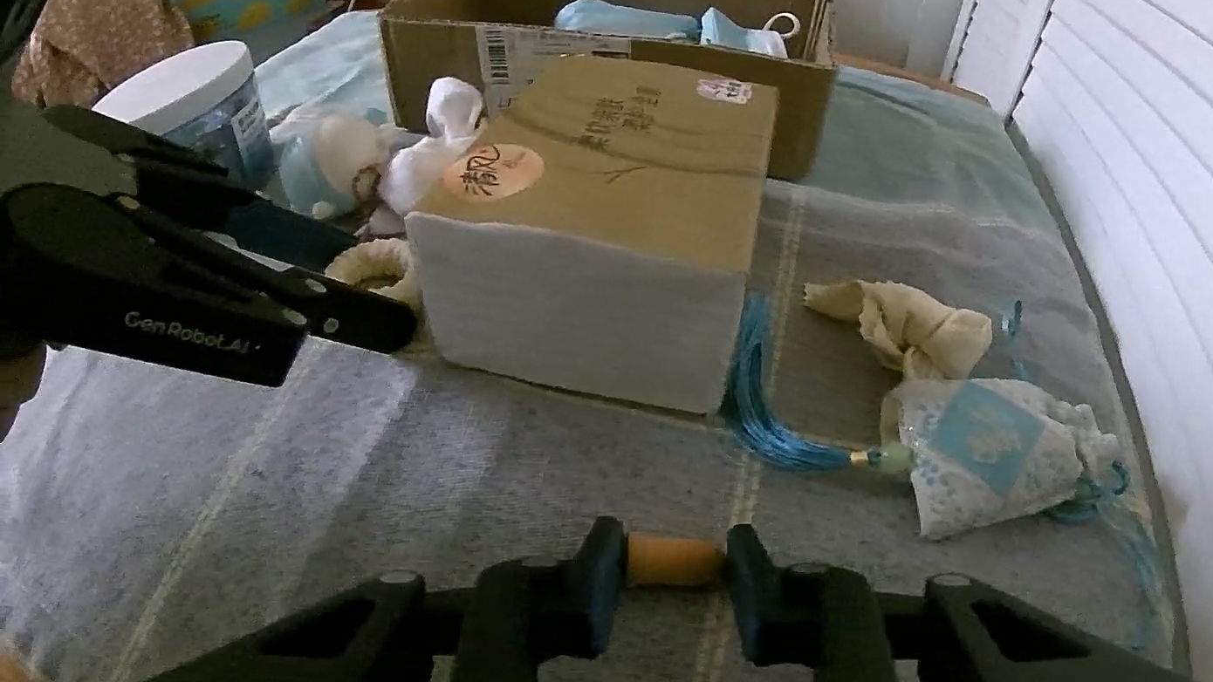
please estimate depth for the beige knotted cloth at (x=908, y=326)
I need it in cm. ~20.1 cm
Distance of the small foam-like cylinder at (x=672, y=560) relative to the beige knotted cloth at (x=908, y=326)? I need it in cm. ~10.8 cm
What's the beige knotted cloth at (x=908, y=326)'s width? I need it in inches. ~1.1 in
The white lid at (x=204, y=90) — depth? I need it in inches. ~8.4 in
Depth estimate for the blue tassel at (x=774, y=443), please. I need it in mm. ~189 mm
